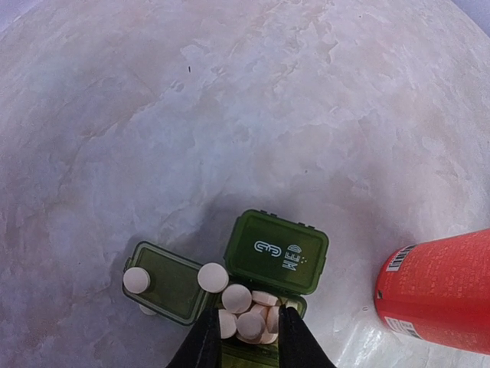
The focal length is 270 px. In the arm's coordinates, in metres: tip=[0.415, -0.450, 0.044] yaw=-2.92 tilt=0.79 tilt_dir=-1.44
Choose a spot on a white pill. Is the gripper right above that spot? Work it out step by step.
White pill: pixel (213, 279)
Spot straight below the gripper: (248, 316)
Offset right in the image ≈ -0.013 m
Offset up in the image ≈ 0.015 m
Image right, in the arm's axes = (cos(yaw), sin(yaw)) = (cos(-2.92), sin(-2.92)) = (-0.976, -0.220)
Image up, in the arm's axes = (-sin(yaw), cos(yaw)) = (0.220, -0.976)
Move = offset right × image right + offset up × image up = -0.013 × (-0.976, -0.220) + 0.015 × (0.220, -0.976) = (0.016, -0.012) m
Target = tip + move = (0.415, -0.450) + (0.016, -0.012) = (0.431, -0.462) m
Length of the move = √(0.016² + (-0.012)²) = 0.02000 m
Lined up (within 0.02 m)? 0.02000 ≥ 0.02, so no
